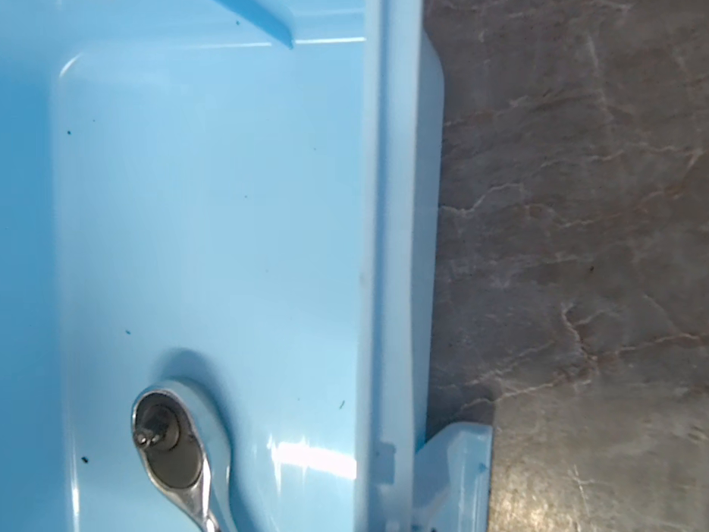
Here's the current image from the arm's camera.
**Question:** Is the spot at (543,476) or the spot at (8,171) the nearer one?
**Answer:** The spot at (543,476)

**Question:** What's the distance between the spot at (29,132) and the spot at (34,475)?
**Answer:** 10.8cm

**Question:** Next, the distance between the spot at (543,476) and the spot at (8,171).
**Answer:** 18.5cm

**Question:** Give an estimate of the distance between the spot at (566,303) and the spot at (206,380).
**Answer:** 11.4cm

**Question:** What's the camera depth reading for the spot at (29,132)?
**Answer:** 17.0cm

